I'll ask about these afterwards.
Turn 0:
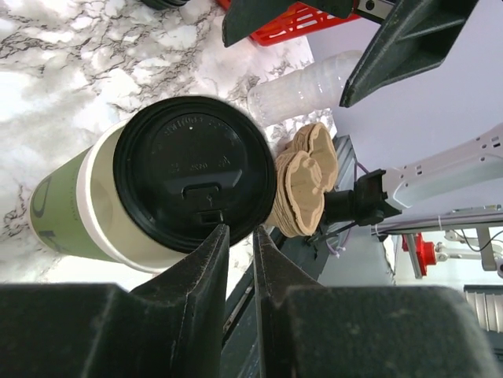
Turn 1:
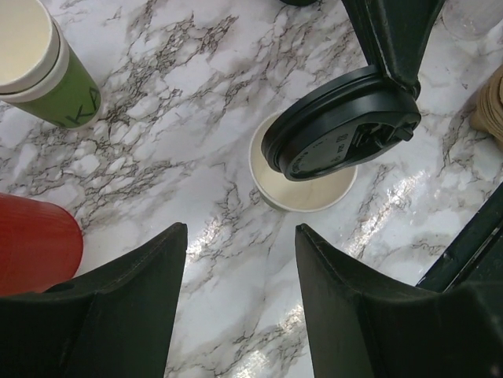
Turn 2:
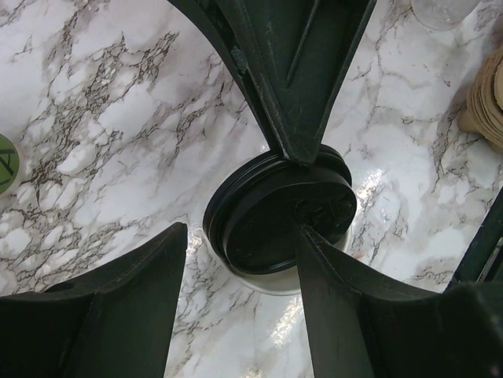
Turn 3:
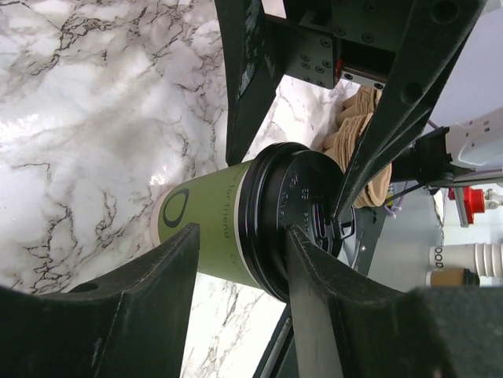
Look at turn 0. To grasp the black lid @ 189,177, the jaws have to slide left.
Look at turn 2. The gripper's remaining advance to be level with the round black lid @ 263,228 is 0.6 cm.
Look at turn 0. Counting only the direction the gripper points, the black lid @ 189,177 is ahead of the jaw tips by 3.2 cm.
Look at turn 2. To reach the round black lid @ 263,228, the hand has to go right.
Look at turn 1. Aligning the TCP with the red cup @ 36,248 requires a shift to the left.
